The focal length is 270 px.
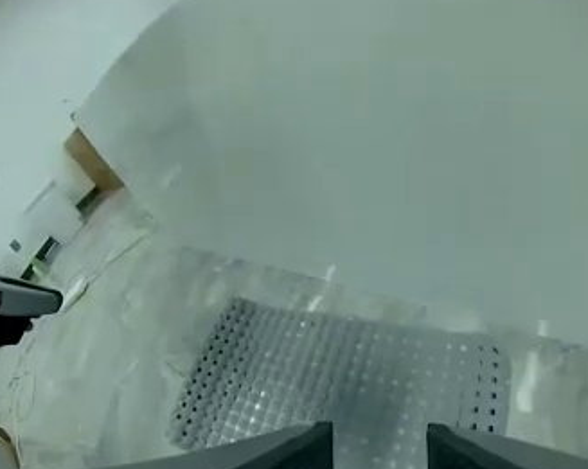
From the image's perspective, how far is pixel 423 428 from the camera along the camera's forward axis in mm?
332

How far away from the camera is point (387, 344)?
1.543ft

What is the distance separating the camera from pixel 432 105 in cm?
25.4

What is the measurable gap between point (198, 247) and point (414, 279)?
2.577 ft

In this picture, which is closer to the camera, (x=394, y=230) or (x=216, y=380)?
(x=394, y=230)

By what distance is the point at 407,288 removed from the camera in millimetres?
486

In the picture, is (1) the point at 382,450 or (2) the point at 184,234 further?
(2) the point at 184,234

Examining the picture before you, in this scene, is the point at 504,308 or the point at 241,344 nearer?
the point at 504,308

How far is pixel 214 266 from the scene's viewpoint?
92.6 cm

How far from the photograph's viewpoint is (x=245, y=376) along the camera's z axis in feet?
1.847

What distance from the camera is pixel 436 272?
41.0 centimetres

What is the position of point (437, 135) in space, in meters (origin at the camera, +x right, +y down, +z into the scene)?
(0.151, -0.117, 0.272)

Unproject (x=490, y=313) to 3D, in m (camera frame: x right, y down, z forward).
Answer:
(0.344, 0.132, 0.383)

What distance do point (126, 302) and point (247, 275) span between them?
1.895 ft

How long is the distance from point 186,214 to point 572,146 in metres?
0.885

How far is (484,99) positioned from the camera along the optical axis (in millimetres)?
215

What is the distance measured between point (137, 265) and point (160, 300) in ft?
1.194

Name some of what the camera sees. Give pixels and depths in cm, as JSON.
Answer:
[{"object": "mat", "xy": [335, 362], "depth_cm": 49.3}]
